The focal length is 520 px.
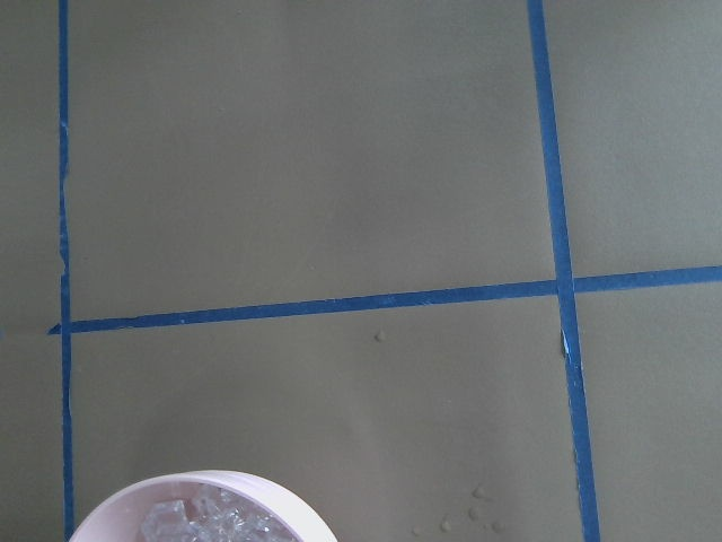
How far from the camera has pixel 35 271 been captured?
0.459 meters

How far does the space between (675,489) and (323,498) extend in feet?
0.761

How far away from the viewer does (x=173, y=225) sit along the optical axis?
0.427m

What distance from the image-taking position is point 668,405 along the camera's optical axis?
32.8cm

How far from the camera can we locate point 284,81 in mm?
411

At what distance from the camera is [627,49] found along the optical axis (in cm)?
34.9

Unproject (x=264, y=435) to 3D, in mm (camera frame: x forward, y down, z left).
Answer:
(394, 125, 74)

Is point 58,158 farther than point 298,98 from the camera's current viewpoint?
Yes

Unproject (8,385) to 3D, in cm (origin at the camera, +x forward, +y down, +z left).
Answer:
(45.7, 10.2, 31.1)

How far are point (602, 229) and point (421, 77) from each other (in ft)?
0.550

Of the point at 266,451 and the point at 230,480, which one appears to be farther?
the point at 266,451

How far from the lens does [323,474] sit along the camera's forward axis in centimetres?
38.0

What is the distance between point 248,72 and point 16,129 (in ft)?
0.769

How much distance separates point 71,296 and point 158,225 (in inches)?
4.02

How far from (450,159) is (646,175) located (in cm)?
12.8

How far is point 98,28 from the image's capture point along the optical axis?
46.1 centimetres

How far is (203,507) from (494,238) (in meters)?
0.273

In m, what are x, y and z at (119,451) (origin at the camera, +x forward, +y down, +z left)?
(0.425, 0.148, 0.198)

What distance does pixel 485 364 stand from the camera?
0.357 meters

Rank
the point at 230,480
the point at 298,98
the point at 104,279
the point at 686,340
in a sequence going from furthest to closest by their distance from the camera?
the point at 104,279, the point at 298,98, the point at 686,340, the point at 230,480

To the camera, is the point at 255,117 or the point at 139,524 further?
the point at 255,117

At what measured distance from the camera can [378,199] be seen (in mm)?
385

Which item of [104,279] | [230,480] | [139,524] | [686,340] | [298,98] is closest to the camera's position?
[230,480]
